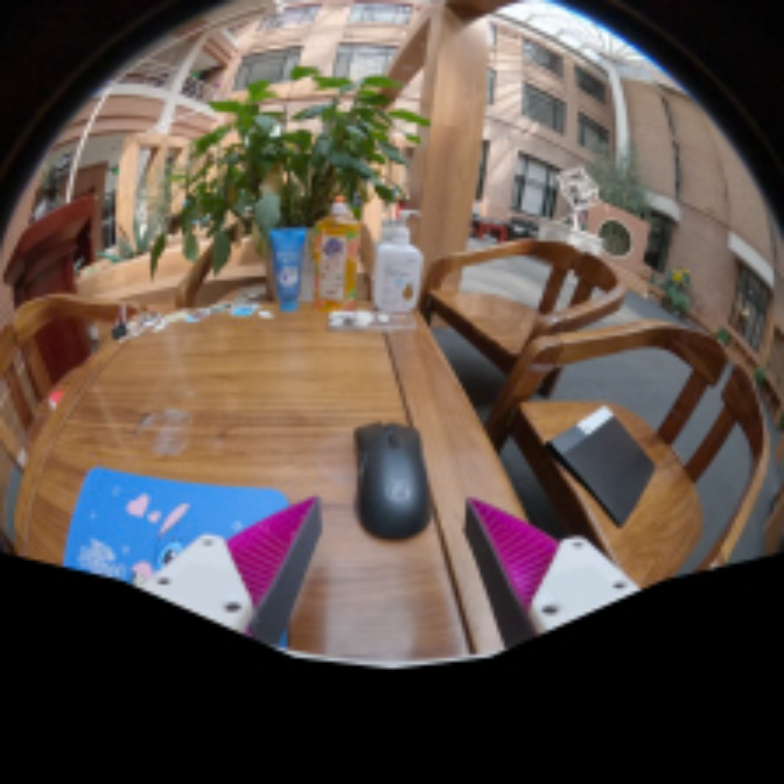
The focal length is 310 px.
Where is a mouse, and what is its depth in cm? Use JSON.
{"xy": [393, 495], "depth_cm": 22.3}
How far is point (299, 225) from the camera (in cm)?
83.0
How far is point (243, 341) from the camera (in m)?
0.449
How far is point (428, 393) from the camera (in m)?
0.381
